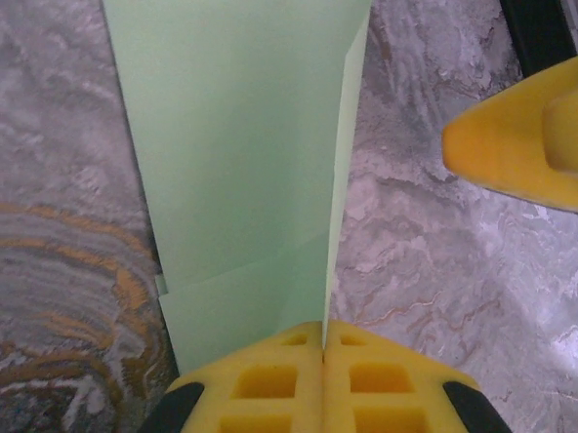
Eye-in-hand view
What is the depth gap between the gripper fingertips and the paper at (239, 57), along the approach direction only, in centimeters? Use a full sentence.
The along-axis distance from the fingertips to the paper at (239, 57) works out to 5.3 centimeters.

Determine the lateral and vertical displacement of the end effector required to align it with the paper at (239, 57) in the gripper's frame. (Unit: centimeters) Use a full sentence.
In the end effector's frame, pointing the fingers straight at the paper at (239, 57) calls for a shift of 2.5 centimeters left and 6.1 centimeters up.

